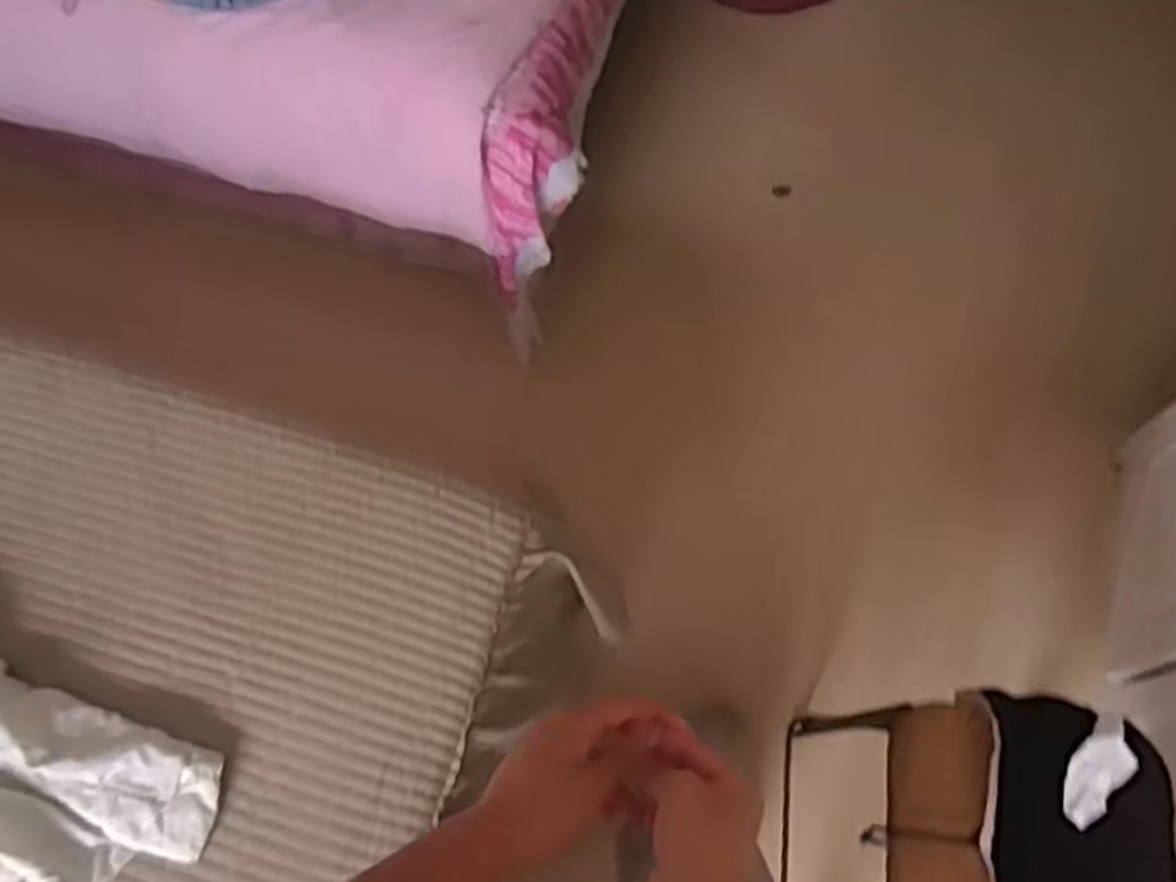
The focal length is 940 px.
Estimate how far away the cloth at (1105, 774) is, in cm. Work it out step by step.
Endpoints: (1125, 726), (1063, 815)
Actual size ≈ 10.9 cm
Apparent size = √((1125 - 1063)² + (815 - 726)²) = 108 px
Distance from the camera = focal length · actual size / apparent size = 940 · 10.9 / 108 = 94.9 cm
